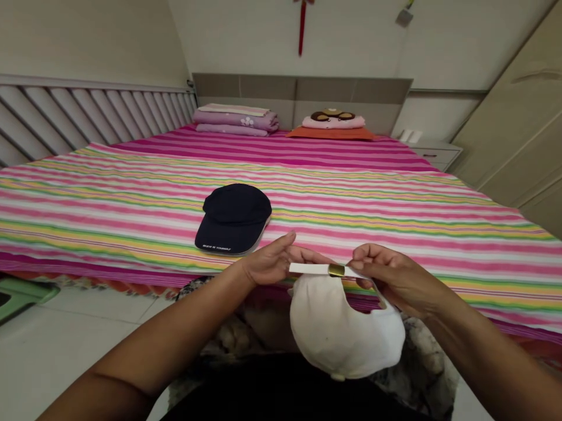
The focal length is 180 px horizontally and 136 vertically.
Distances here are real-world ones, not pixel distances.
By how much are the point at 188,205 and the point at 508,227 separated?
3.312 feet

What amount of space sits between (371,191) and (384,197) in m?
0.059

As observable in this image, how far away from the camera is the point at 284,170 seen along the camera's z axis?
90.0 cm

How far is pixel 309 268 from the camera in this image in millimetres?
243

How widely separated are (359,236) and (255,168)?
0.650 meters

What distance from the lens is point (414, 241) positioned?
48.7cm

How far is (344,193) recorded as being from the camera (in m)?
0.708

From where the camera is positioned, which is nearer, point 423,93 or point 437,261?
point 437,261

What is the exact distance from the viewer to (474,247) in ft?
1.562

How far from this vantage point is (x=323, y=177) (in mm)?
835

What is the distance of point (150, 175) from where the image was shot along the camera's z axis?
0.819 meters

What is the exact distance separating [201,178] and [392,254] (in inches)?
30.37

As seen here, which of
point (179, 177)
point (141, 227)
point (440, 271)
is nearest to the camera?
point (440, 271)

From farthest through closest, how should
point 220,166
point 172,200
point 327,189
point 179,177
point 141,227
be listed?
point 220,166
point 179,177
point 327,189
point 172,200
point 141,227

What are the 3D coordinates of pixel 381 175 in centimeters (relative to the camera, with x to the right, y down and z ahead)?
(48.6, -22.4, 87.6)

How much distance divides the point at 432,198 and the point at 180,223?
883 millimetres

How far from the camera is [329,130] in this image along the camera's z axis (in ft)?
5.173

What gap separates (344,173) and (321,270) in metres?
0.769

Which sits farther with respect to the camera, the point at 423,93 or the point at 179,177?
the point at 423,93

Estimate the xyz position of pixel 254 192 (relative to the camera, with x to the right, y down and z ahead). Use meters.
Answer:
(-0.068, -0.062, 0.475)

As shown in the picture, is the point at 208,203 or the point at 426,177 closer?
the point at 208,203

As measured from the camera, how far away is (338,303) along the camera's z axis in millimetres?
211

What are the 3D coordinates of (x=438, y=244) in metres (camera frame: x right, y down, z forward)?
(0.423, 0.120, 0.481)
